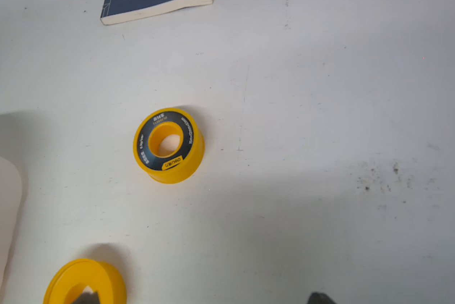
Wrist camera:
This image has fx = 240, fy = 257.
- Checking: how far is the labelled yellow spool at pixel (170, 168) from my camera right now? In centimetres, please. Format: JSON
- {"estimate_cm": 18.3}
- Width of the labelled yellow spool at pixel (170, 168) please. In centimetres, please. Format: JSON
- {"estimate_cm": 5.3}
